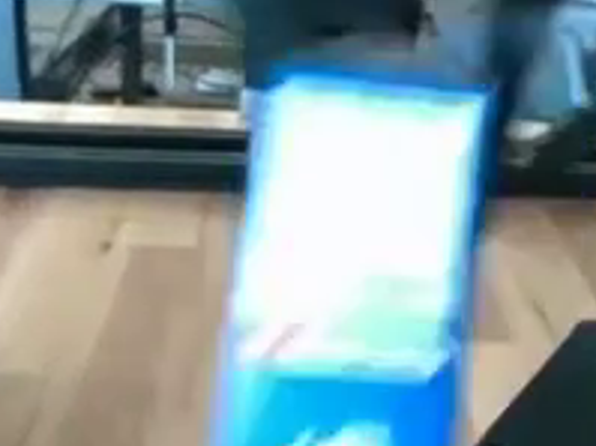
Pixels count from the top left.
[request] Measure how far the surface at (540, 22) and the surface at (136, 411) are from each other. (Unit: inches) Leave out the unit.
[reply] 10.8
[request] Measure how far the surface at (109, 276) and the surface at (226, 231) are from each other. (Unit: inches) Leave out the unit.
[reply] 3.2
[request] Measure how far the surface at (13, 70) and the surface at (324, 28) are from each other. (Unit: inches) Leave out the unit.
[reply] 64.5
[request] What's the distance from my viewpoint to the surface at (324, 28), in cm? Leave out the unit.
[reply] 22.0
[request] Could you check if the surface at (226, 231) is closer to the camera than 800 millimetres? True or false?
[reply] True.
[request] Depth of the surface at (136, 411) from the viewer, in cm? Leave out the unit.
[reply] 43.1
